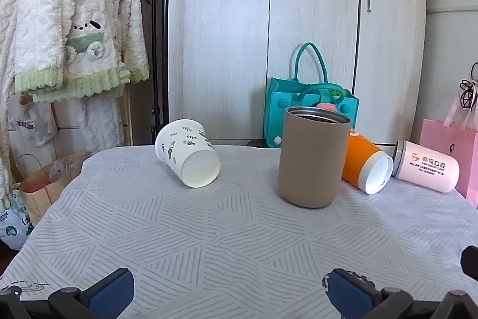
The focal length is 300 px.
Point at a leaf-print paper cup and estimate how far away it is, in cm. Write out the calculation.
Pixel: (184, 147)
Opposite edges: (168, 164), (210, 142)
Size in the image = √((210 - 168)² + (164 - 142)²) = 47 px
Physical size ≈ 5.7 cm
Depth = focal length · physical size / size in the image = 300 · 5.7 / 47 = 36.4 cm
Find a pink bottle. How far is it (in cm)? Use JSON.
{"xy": [417, 164], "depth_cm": 38.1}
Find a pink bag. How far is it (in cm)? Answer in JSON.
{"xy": [451, 138], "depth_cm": 81.8}
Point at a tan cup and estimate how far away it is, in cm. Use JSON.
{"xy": [315, 135], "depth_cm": 28.9}
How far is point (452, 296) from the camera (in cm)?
7.6
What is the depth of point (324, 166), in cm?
30.4
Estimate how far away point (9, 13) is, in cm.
55.5
